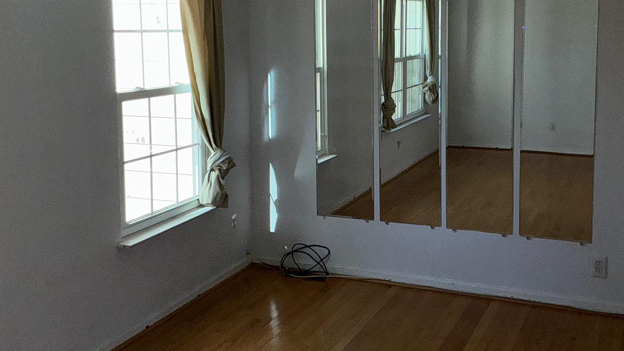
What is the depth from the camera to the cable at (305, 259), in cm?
490.1
